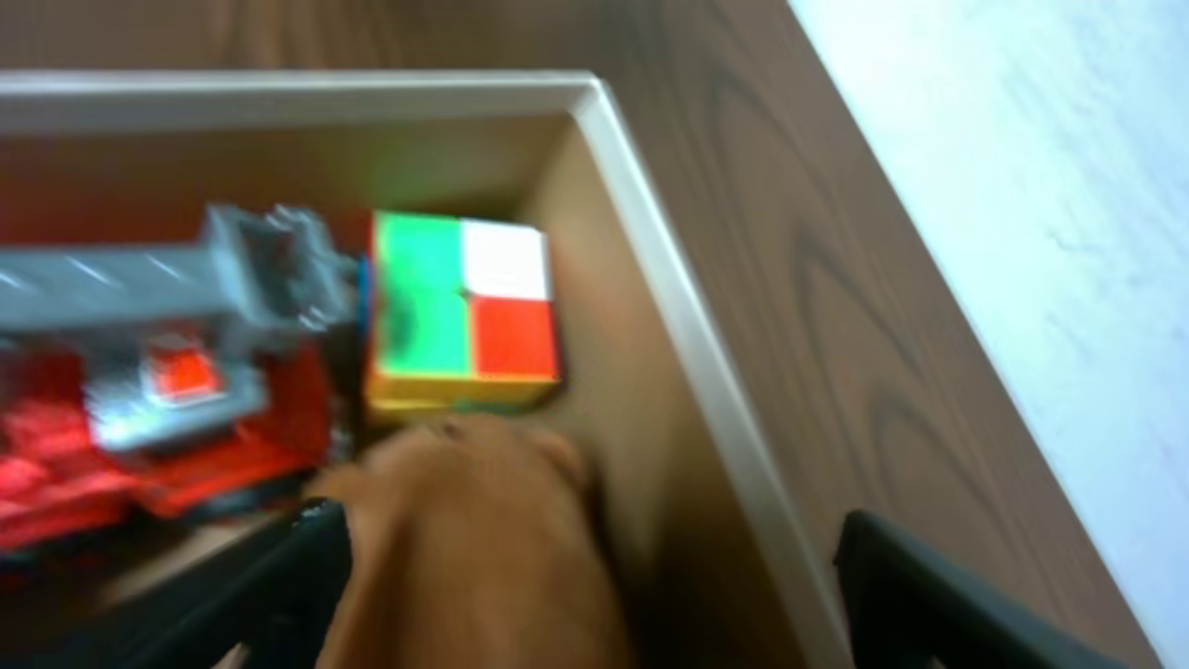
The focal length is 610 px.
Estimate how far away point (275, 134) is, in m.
0.128
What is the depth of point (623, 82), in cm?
31.4
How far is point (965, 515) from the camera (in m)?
0.298
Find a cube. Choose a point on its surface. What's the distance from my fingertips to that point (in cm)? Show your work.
Where the fingertips would meet: pixel (587, 553), depth ≈ 9.5 cm
Cube: pixel (465, 337), depth ≈ 16.6 cm
Forward = object depth − fingertip depth = 16.6 − 9.5 = 7.1 cm
Right of the fingertips ≈ -3.4 cm
Down from the fingertips ≈ -3.3 cm
Distance = √(forward² + right² + down²) = √(7.1² + (-3.4)² + (-3.3)²) = 8.5 cm
